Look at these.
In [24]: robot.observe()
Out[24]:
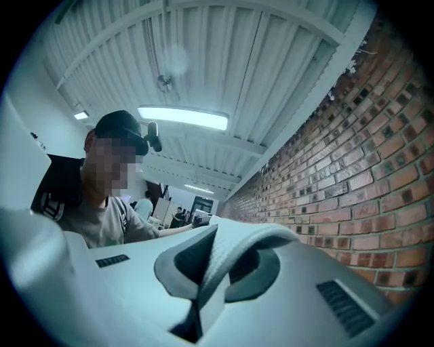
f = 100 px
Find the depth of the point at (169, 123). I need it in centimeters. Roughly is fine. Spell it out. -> One hundred sixty-five centimetres
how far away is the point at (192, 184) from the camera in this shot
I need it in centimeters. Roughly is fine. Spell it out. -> Four hundred twenty centimetres
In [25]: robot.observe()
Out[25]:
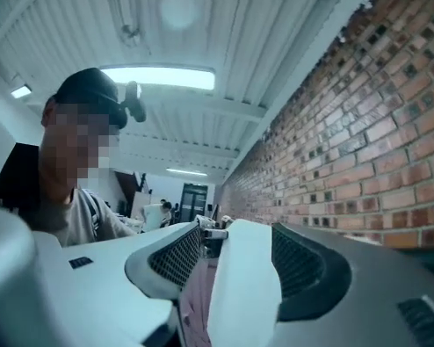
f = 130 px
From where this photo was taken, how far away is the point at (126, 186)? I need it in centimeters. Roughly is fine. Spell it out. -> Six hundred thirteen centimetres
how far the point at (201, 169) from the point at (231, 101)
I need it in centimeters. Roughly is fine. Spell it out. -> Two hundred ninety-seven centimetres
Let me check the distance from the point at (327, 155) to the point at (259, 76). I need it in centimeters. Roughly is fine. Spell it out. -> One hundred sixteen centimetres
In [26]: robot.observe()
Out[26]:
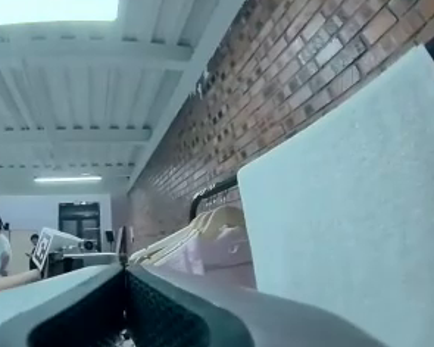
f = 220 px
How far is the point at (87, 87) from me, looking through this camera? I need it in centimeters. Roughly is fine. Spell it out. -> One hundred eighty-two centimetres
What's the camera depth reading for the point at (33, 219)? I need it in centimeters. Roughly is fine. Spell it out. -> Four hundred nineteen centimetres
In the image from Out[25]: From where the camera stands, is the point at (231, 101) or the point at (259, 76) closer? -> The point at (259, 76)
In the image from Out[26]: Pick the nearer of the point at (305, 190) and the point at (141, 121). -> The point at (305, 190)
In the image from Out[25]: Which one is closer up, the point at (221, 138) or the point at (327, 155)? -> The point at (327, 155)
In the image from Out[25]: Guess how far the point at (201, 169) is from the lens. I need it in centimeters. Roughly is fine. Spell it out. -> Four hundred thirty-three centimetres
